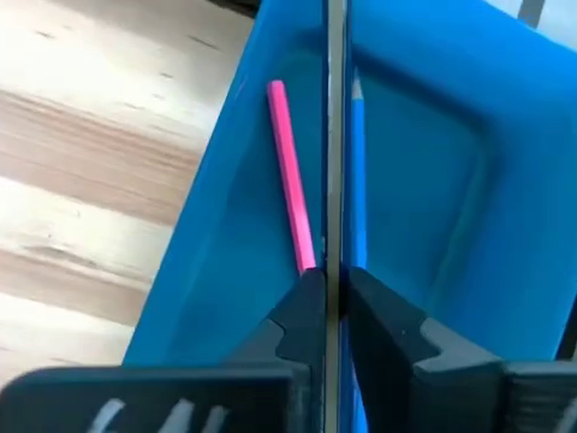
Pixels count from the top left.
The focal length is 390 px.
If you stretched a string from the pink stick located at <292, 175> straight to the teal bin located at <487, 181>, how long would it be?
A) 21 mm
B) 96 mm
C) 209 mm
D) 44 mm
B) 96 mm
Need depth of the teal bin located at <487, 181> from the camera.
A) 299 mm
B) 186 mm
C) 116 mm
D) 481 mm
B) 186 mm
Give me the depth of the pink stick located at <292, 175>.
A) 363 mm
B) 171 mm
C) 773 mm
D) 1644 mm
B) 171 mm
how far away is the spot at <427, 207> from the camera in this shot
A) 184 mm
B) 263 mm
C) 129 mm
D) 376 mm
A) 184 mm
What's the depth to the spot at <284, 152>?
A) 45 mm
B) 88 mm
C) 24 mm
D) 170 mm
D) 170 mm
